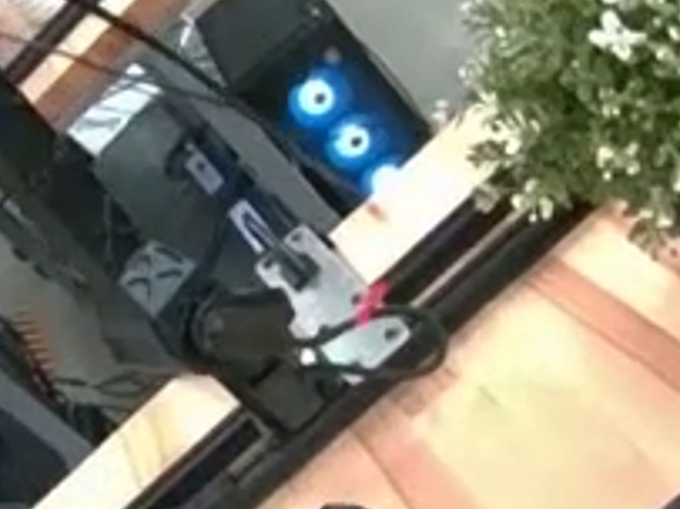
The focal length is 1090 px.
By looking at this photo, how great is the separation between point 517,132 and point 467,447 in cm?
20.9

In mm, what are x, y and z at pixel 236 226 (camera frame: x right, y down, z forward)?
(-209, -55, 2168)

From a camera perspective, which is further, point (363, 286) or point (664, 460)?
point (363, 286)

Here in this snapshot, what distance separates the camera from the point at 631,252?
2.223 ft

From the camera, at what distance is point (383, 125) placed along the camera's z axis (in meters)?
2.112

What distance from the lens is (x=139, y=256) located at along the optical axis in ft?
2.064

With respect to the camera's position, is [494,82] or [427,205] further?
[427,205]

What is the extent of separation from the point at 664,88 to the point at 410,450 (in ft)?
0.870

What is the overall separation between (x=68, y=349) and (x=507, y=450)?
1418mm

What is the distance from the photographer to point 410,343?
706mm

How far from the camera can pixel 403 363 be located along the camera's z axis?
27.86 inches

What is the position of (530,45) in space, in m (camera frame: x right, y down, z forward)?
(0.079, -0.090, 0.517)

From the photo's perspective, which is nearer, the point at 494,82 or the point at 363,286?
the point at 494,82

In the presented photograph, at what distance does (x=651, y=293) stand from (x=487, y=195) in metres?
0.129

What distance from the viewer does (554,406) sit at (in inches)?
24.90

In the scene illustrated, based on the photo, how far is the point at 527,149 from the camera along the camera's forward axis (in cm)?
52.5

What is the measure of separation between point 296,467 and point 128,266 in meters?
0.186

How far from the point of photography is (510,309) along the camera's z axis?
2.305 ft

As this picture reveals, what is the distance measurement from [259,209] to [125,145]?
793mm

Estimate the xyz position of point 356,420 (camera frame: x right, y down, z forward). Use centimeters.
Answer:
(0.9, 10.7, 71.7)

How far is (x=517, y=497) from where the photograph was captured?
60.4 centimetres
